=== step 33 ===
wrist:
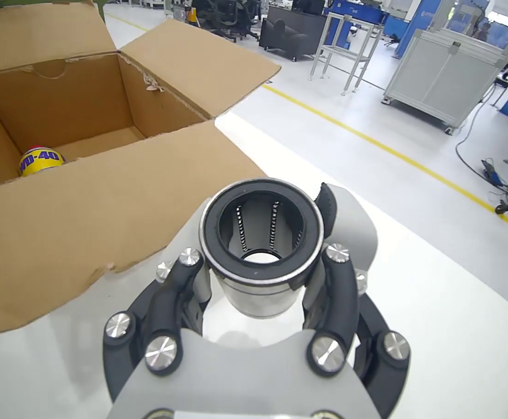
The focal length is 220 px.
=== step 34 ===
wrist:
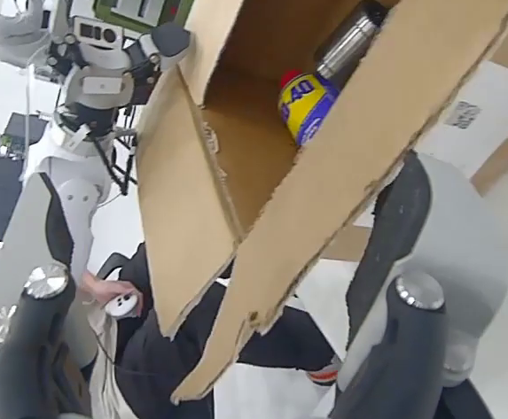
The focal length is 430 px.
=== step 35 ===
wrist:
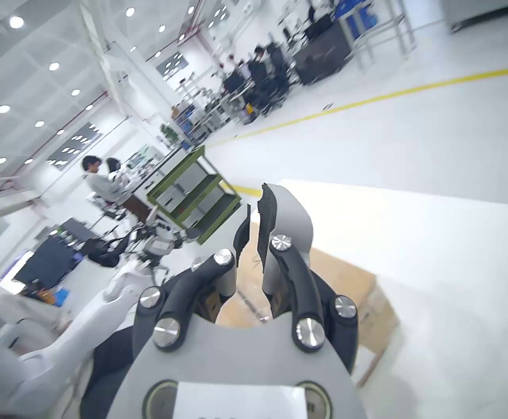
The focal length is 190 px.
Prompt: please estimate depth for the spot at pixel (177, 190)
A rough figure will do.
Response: Estimated at 81 inches.

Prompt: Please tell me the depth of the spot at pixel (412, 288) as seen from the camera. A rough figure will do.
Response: That's 11 inches.

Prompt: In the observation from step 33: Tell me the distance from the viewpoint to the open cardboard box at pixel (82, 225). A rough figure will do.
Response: Approximately 6 inches.

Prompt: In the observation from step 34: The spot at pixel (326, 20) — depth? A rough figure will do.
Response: 19 inches from the camera.

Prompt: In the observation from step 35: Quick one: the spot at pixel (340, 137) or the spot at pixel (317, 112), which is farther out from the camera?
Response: The spot at pixel (317, 112) is farther.

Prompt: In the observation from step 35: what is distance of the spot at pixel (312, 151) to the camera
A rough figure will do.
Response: 80 inches, roughly.

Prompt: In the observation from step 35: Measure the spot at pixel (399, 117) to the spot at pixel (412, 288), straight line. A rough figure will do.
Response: My estimate is 71 inches.

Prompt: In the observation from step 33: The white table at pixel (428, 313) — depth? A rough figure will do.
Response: It's 12 inches away.

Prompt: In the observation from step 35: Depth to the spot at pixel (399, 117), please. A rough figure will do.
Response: Around 58 inches.

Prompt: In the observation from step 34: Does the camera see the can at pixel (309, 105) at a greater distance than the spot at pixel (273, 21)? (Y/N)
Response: N.

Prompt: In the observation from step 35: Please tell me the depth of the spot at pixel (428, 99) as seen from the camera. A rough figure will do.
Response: Close to 54 inches.

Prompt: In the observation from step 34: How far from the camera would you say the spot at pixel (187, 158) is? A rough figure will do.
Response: The spot at pixel (187, 158) sits about 15 inches away.

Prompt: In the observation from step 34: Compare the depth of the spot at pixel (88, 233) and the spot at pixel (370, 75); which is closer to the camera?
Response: The spot at pixel (370, 75), by the look of it.

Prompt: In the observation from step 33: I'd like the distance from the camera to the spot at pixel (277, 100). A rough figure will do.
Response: 92 inches.

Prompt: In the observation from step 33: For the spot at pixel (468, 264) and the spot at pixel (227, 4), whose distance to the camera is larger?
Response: The spot at pixel (227, 4) is more distant.

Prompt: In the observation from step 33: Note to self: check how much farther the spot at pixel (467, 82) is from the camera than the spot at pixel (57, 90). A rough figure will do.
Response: The spot at pixel (467, 82) is farther by 71 inches.

